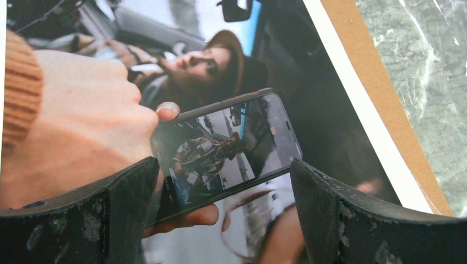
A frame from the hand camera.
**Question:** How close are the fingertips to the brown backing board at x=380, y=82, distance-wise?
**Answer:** 16 cm.

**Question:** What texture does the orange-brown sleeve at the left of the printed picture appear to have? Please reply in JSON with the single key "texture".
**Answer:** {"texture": "ribbed knit"}

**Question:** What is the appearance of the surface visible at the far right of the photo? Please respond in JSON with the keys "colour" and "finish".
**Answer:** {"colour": "greyish green", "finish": "mottled with pale streaks"}

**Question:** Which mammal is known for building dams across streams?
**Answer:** The beaver

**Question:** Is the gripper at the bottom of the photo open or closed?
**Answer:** The gripper is open, with a clear gap between its two dark fingers.

